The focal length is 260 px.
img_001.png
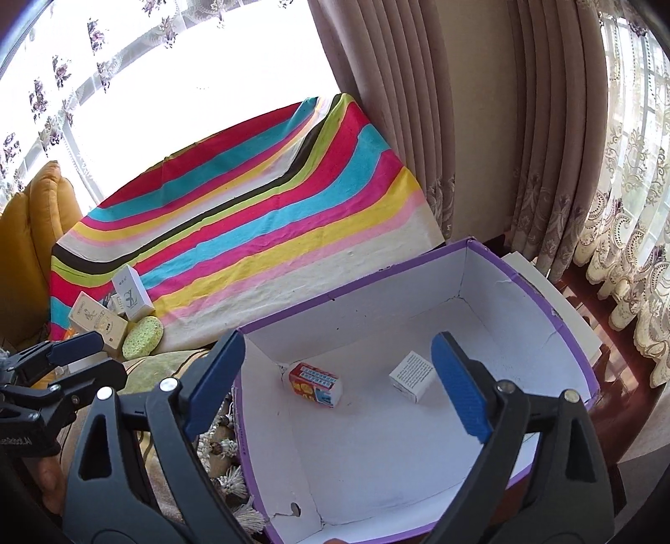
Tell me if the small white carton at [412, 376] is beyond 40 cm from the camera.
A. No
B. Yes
A

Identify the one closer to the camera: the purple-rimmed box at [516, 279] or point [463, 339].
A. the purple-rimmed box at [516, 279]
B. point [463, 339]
A

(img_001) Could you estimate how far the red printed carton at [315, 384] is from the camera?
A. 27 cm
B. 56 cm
A

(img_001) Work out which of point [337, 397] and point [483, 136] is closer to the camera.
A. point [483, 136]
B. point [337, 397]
B

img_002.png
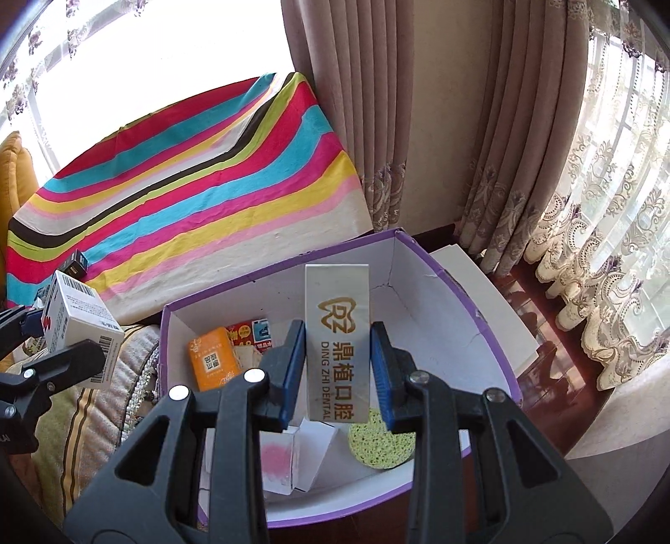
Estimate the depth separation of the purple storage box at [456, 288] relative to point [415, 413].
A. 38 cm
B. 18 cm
B

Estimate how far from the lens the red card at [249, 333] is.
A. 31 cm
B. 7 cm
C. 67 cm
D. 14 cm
A

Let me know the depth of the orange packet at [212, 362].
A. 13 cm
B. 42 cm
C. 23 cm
C

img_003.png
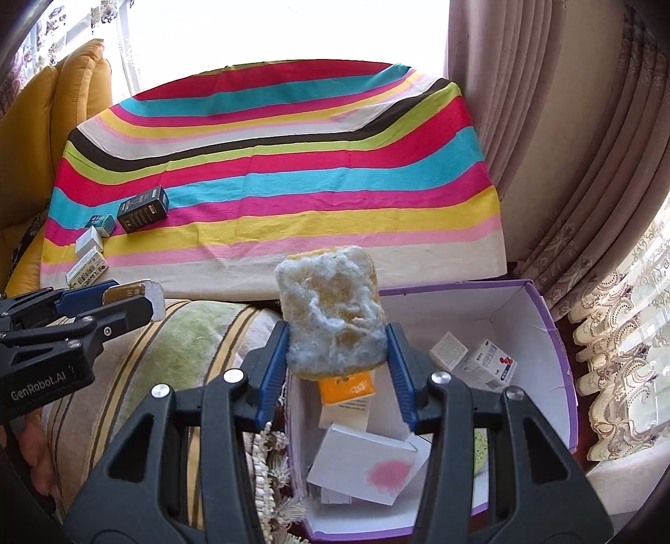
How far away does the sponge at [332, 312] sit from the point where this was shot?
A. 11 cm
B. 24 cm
A

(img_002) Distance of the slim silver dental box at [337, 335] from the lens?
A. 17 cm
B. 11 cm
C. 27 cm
B

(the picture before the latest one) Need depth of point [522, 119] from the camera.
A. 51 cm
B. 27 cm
A

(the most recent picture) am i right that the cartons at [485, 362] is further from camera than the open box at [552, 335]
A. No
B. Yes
B

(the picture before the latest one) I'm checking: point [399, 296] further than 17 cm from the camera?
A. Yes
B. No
A

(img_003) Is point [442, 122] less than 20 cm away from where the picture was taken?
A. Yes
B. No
B

